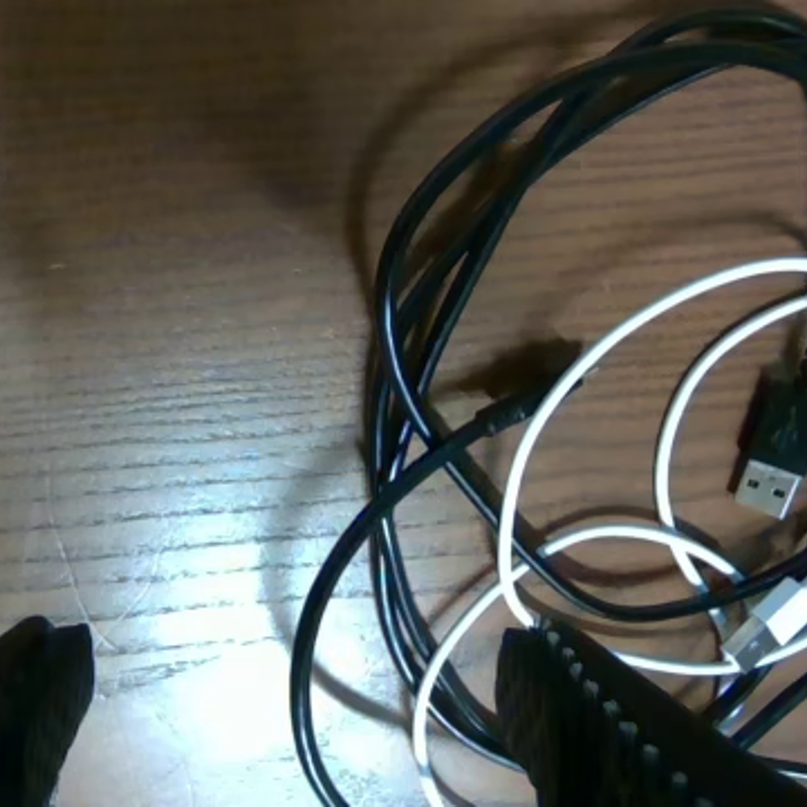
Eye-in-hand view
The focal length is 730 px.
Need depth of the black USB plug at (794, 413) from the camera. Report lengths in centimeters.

18.3

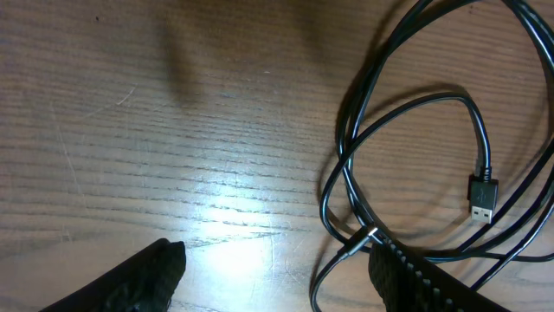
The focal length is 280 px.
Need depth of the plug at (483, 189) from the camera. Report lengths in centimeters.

19.2

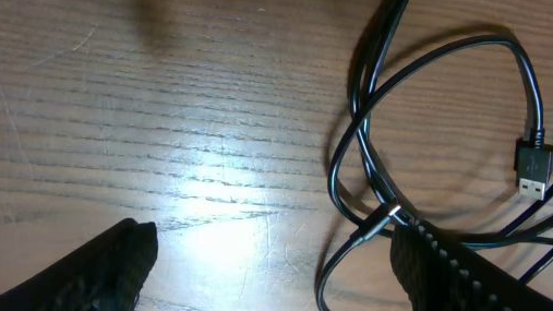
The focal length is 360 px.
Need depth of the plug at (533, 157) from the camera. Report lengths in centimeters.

19.1

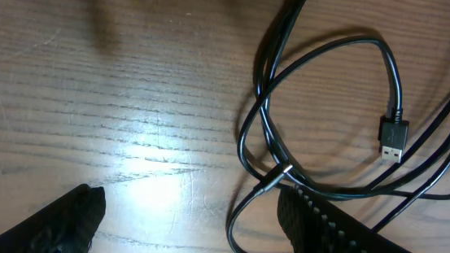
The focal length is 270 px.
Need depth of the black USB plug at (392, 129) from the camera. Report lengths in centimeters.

18.7

